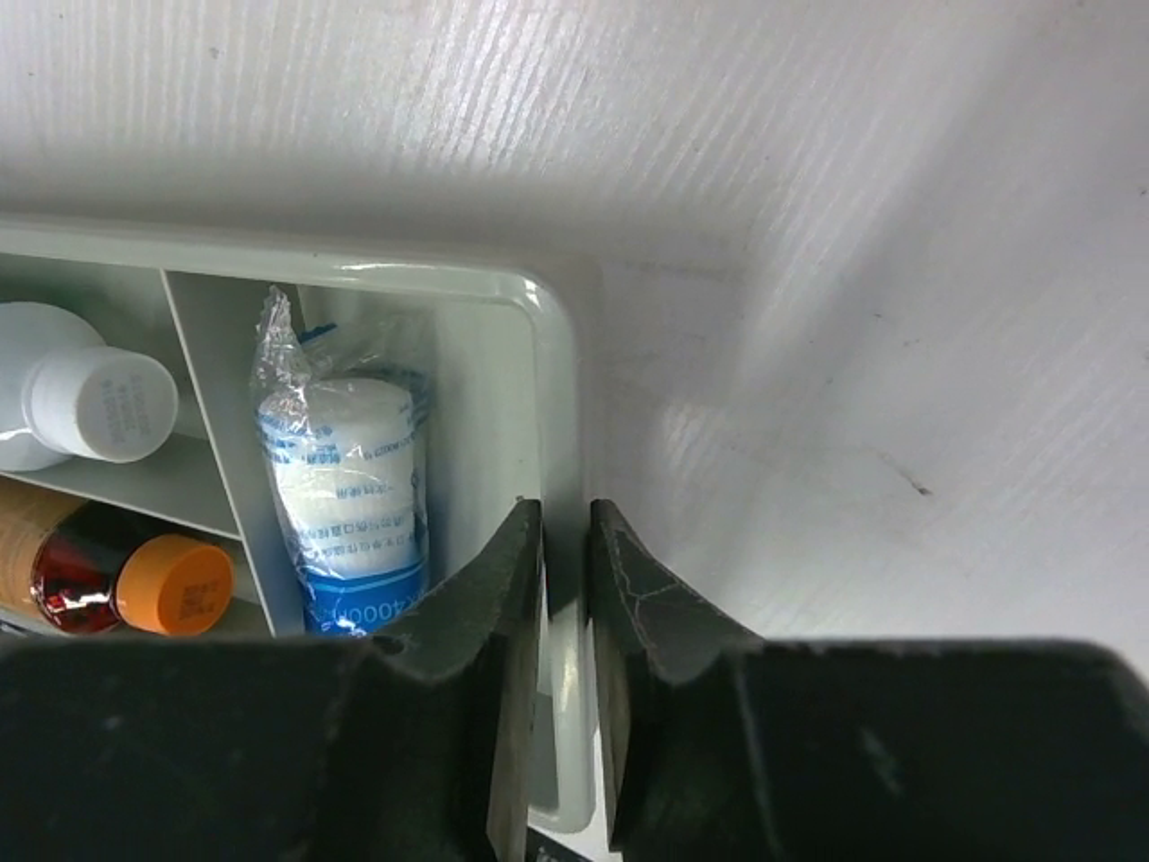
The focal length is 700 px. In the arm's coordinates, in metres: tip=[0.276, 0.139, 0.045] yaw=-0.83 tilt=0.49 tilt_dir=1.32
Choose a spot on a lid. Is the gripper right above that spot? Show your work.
Lid: pixel (173, 588)
Where the gripper would land: (604, 438)
Gap right in the picture ~ -0.117 m
Gap up in the picture ~ -0.048 m
Picture right, in the arm's axes = (cos(yaw), sin(yaw)) = (cos(-0.83), sin(-0.83)) = (0.675, -0.738)
Picture up, in the arm's axes = (-sin(yaw), cos(yaw)) = (0.738, 0.675)
Move = gap right * picture right + gap up * picture up = -0.117 * (0.675, -0.738) + (-0.048) * (0.738, 0.675) = (-0.114, 0.054) m
Target = tip + move = (0.276, 0.139) + (-0.114, 0.054) = (0.162, 0.193) m
Distance to move = sqrt((-0.114)**2 + 0.054**2) = 0.126 m
Lined up (within 0.02 m)? 0.126 >= 0.02, so no
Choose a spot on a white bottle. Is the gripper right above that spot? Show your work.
White bottle: pixel (81, 395)
Where the gripper would land: (604, 438)
Gap right in the picture ~ -0.124 m
Gap up in the picture ~ 0.012 m
Picture right, in the arm's axes = (cos(yaw), sin(yaw)) = (cos(-0.83), sin(-0.83)) = (0.675, -0.738)
Picture up, in the arm's axes = (-sin(yaw), cos(yaw)) = (0.738, 0.675)
Move = gap right * picture right + gap up * picture up = -0.124 * (0.675, -0.738) + 0.012 * (0.738, 0.675) = (-0.075, 0.100) m
Target = tip + move = (0.276, 0.139) + (-0.075, 0.100) = (0.201, 0.239) m
Distance to move = sqrt((-0.075)**2 + 0.100**2) = 0.125 m
Lined up (within 0.02 m)? 0.125 >= 0.02, so no
